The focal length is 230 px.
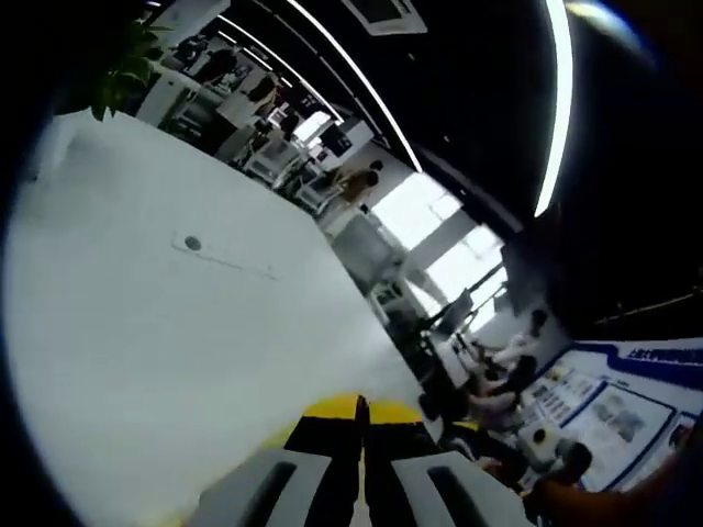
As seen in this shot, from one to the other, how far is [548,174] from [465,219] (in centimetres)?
328.7

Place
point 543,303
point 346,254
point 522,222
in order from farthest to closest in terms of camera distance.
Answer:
point 543,303
point 522,222
point 346,254

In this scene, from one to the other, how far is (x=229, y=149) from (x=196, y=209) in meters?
2.461

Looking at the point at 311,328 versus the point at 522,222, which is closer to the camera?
the point at 311,328

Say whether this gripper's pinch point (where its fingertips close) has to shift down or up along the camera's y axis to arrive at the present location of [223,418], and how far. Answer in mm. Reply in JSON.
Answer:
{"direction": "down", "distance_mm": 112}

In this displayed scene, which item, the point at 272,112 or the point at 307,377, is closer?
the point at 307,377

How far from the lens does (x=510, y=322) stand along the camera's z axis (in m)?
3.724

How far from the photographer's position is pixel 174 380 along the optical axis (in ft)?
0.632

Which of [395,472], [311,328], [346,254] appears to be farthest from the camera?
[346,254]

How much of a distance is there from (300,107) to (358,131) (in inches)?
135.16

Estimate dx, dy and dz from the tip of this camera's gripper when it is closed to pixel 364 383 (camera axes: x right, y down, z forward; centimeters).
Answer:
(0.5, 17.8, 39.4)

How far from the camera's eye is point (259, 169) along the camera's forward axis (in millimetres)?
2135

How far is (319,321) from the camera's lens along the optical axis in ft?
1.854

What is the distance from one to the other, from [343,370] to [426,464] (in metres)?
0.471

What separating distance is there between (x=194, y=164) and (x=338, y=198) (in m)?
2.898

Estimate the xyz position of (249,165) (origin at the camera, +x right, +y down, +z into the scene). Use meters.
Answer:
(-1.204, -1.297, 2.012)

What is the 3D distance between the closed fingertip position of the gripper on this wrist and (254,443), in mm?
224

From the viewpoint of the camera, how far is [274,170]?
223.9cm

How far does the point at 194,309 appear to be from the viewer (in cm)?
28.8

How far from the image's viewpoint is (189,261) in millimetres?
330

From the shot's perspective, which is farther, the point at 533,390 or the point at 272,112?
the point at 533,390

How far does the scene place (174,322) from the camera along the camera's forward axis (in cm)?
24.1

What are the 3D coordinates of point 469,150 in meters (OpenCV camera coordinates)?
(1.699, -2.180, 2.972)

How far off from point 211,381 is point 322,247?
2.625 ft

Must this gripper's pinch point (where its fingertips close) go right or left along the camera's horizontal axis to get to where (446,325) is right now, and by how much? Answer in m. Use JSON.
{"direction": "right", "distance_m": 0.364}

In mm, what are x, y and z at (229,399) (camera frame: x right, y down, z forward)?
(-176, 147, 243)

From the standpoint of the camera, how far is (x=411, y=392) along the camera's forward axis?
2.208 feet
